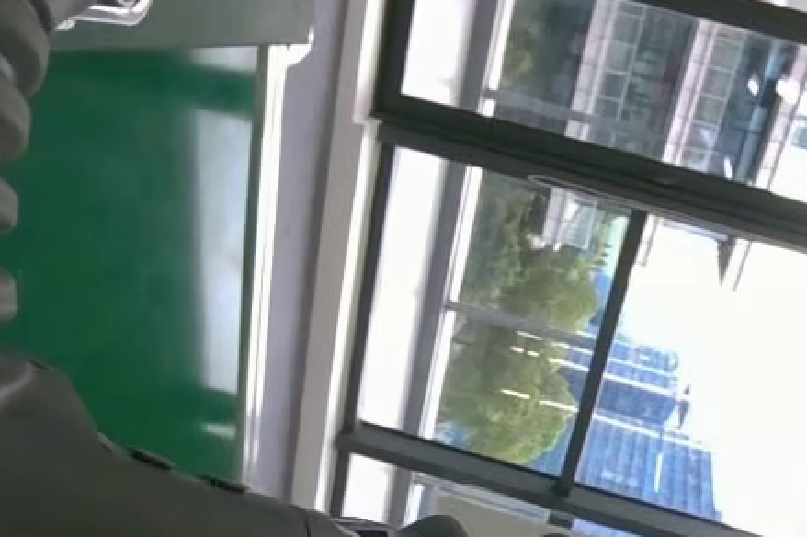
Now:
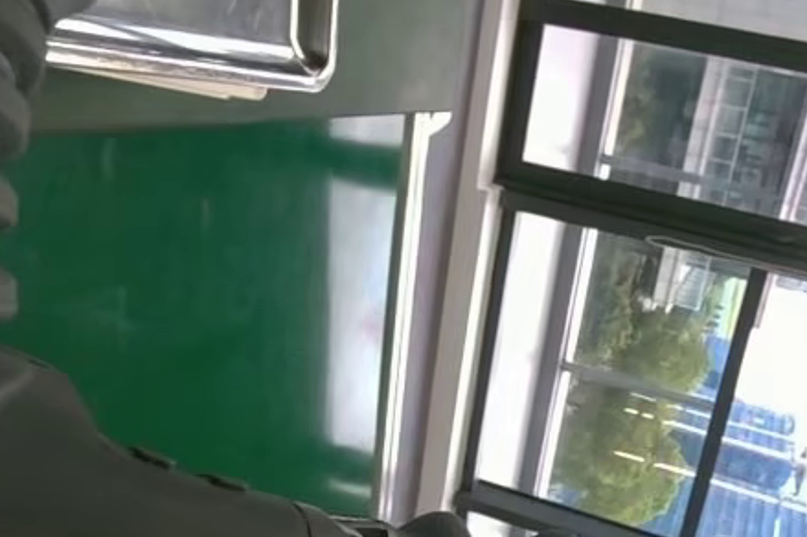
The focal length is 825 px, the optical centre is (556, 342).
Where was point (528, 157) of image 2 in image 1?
[408, 89]
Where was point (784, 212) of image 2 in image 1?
[668, 153]
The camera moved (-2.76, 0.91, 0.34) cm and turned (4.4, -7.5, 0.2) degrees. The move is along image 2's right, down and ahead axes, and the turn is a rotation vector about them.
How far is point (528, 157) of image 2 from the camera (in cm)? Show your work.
In image 1: (408, 89)
Lens distortion: small
With the camera's turn undone = (408, 89) rotated by (-4.4, 7.5, -0.2) degrees = (519, 160)
Disparity in x = 519 - 528 = -9 px, too small to triangulate
Depth ≈ 310.6 cm
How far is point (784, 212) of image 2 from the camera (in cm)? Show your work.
In image 1: (668, 153)
Lens distortion: small
With the camera's turn undone = (668, 153) rotated by (-4.4, 7.5, -0.2) degrees = (778, 214)
Disparity in x = 778 - 784 = -6 px, too small to triangulate
Depth ≈ 289.9 cm
